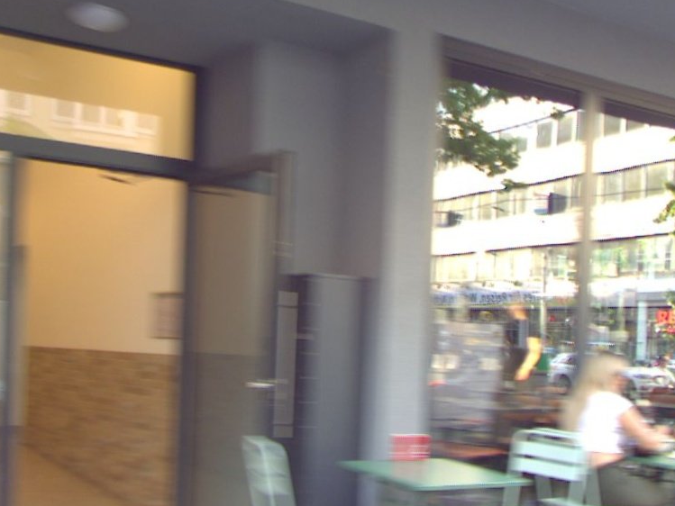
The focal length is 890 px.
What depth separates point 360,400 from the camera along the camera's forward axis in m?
5.17

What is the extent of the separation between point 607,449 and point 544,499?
498 millimetres

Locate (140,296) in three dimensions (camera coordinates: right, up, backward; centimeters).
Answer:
(-148, -31, -653)

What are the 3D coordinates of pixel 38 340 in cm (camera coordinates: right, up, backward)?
(-297, -82, -853)

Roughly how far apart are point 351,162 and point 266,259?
90 cm

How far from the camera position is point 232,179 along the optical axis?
560 cm

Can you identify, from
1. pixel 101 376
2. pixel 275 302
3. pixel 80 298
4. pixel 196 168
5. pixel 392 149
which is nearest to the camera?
pixel 275 302

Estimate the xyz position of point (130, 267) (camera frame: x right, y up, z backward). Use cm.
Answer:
(-158, -11, -666)

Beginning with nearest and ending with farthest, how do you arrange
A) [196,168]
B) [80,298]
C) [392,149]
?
[392,149] → [196,168] → [80,298]

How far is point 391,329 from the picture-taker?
5225 mm

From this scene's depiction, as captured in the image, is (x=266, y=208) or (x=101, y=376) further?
(x=101, y=376)

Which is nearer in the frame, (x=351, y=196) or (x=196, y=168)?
(x=351, y=196)

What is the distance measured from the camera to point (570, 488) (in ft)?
18.0

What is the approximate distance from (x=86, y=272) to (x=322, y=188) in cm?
284

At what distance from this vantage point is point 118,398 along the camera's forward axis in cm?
679

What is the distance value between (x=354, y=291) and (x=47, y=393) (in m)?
4.33

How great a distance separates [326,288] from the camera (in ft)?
16.8

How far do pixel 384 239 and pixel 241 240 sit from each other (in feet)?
10.7

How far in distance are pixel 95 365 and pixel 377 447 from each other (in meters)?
3.10

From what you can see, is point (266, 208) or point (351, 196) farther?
point (351, 196)

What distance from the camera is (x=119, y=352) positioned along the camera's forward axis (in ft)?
22.3

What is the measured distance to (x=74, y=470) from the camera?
750 centimetres

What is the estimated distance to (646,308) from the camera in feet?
139
